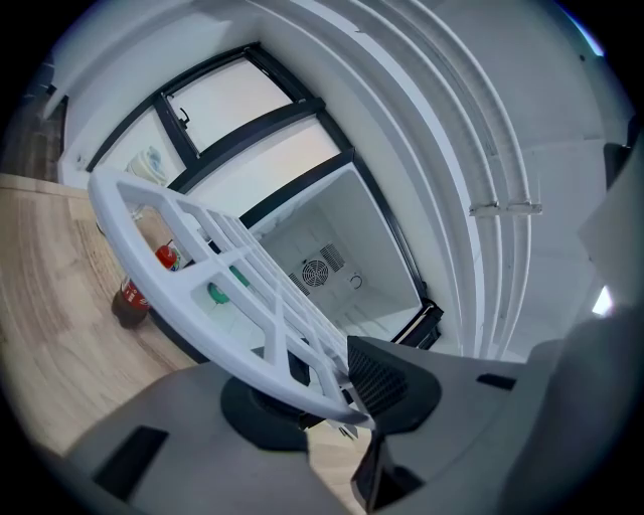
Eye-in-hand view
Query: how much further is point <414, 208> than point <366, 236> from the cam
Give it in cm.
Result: 49.9 cm
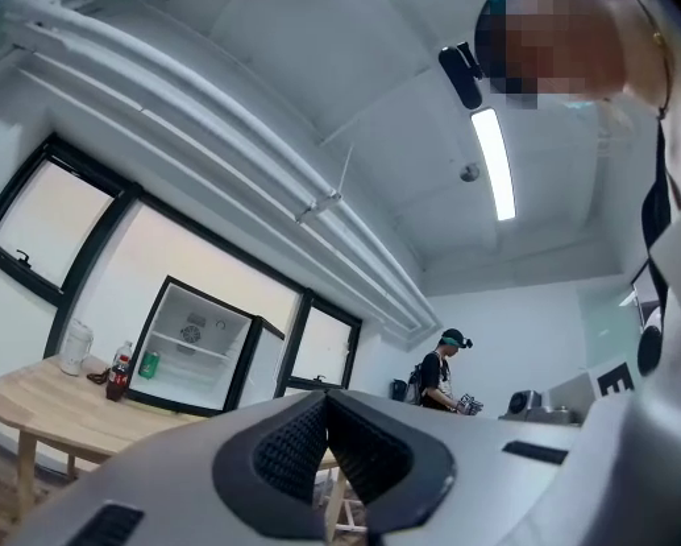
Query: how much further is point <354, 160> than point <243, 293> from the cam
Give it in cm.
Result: 68.0 cm
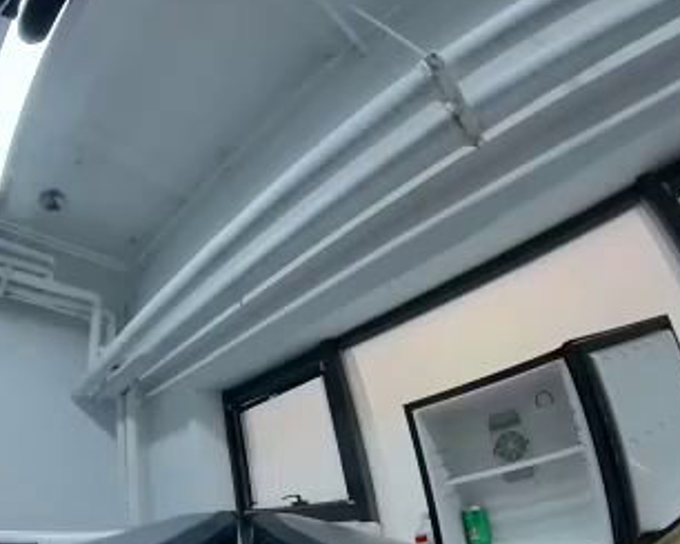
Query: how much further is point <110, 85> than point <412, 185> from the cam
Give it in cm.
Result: 23.8 cm
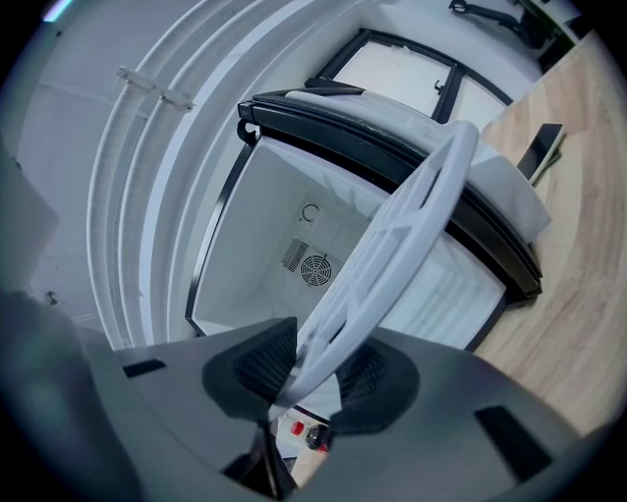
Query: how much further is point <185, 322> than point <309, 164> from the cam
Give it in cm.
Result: 89.8 cm
